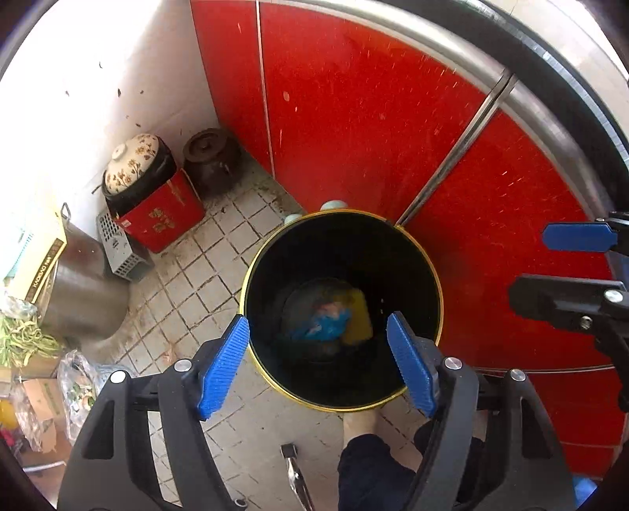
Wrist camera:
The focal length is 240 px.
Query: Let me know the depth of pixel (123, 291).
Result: Approximately 65.6 cm.
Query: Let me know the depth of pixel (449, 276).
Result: Approximately 34.8 cm.
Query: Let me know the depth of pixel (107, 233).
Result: Approximately 61.8 cm.
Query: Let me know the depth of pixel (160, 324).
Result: Approximately 68.3 cm.
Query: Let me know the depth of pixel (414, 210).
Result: Approximately 32.9 cm.
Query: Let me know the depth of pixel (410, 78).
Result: Approximately 18.7 cm.
